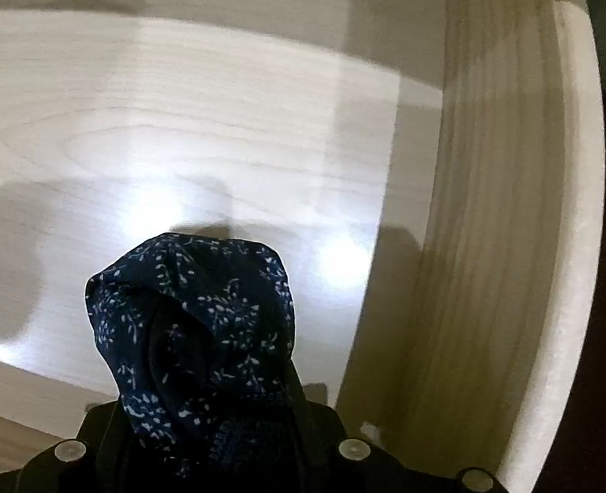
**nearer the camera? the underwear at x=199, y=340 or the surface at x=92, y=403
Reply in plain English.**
Of the underwear at x=199, y=340 and the surface at x=92, y=403, the lower depth value goes to the underwear at x=199, y=340.

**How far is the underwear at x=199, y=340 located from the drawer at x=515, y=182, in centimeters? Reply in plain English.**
The distance from the underwear at x=199, y=340 to the drawer at x=515, y=182 is 8.7 centimeters.

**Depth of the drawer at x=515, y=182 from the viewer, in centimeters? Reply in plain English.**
The z-distance from the camera to the drawer at x=515, y=182 is 9.9 centimeters.

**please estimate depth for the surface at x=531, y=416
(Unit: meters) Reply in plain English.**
From the viewpoint of this photo, the surface at x=531, y=416 is 0.075 meters away.

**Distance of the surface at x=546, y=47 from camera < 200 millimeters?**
yes

